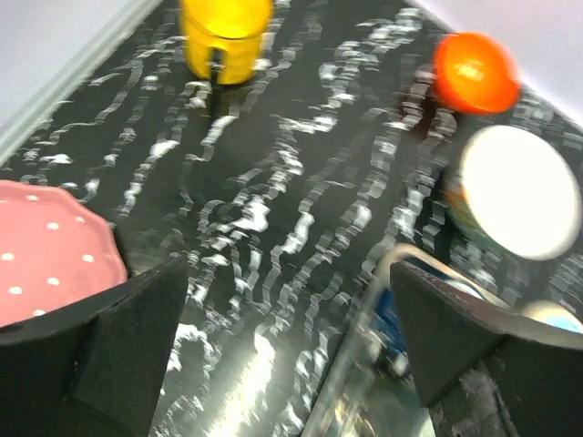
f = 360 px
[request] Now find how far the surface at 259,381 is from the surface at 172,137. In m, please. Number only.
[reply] 0.276
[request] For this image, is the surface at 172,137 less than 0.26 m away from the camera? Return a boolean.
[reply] false
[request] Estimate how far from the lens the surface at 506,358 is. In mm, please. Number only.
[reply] 70
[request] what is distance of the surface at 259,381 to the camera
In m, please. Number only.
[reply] 0.358
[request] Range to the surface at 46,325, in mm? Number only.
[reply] 74
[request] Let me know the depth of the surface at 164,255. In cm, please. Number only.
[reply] 36.2
